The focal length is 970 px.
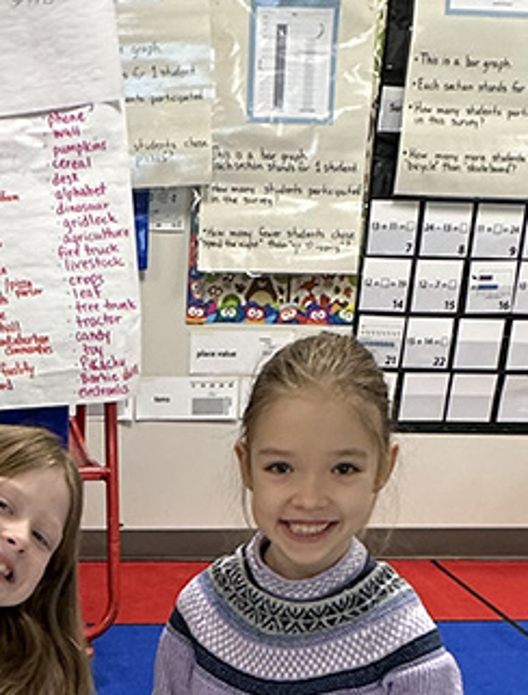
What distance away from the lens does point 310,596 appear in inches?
40.9

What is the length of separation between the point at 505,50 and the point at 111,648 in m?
1.77

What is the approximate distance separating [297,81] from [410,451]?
104 centimetres

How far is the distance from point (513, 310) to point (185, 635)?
1.98m

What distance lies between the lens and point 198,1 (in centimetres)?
248

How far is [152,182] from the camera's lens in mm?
2512

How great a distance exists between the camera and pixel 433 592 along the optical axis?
2643mm

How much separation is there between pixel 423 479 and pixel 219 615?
74.5 inches

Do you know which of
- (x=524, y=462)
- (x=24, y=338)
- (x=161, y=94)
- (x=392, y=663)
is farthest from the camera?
(x=524, y=462)

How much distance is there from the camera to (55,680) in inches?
40.1

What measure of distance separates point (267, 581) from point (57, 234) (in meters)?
0.97

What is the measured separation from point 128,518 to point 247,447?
1737 mm

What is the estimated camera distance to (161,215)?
2.57m

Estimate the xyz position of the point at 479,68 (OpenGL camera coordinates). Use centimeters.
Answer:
(51, 67, -269)

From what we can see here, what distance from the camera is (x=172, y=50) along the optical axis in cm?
248

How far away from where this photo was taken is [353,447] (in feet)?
3.30

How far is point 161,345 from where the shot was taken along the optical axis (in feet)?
8.66

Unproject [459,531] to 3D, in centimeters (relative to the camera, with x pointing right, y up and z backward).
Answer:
(57, -55, -292)

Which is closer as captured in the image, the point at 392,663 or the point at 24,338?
the point at 392,663

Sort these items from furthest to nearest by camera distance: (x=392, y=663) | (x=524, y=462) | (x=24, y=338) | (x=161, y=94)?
(x=524, y=462) → (x=161, y=94) → (x=24, y=338) → (x=392, y=663)

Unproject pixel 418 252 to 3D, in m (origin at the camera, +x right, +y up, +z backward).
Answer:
(0.40, 0.23, -2.76)

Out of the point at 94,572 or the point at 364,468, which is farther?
the point at 94,572

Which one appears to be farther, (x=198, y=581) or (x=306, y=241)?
(x=306, y=241)
